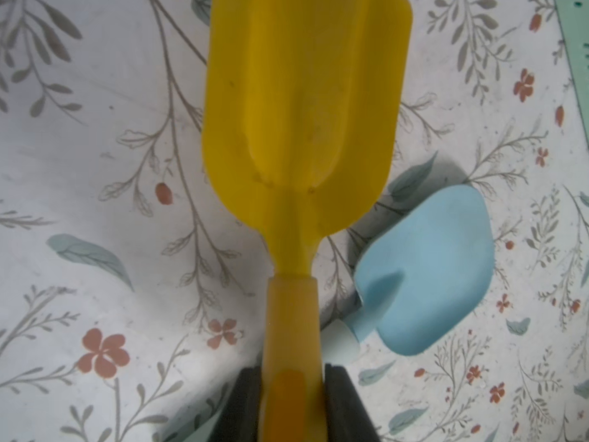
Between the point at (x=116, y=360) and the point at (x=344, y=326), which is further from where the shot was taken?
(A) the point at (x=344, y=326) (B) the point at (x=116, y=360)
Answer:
A
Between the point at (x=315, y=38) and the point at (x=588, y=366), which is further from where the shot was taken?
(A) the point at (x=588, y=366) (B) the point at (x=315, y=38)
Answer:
A
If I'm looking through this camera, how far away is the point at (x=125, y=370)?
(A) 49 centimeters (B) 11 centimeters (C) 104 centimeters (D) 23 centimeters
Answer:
B
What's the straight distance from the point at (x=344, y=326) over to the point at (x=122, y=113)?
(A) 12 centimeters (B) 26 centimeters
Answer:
A
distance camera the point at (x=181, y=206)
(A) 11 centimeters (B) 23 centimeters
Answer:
A
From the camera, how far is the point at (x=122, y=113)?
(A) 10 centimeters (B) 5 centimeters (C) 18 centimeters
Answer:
A
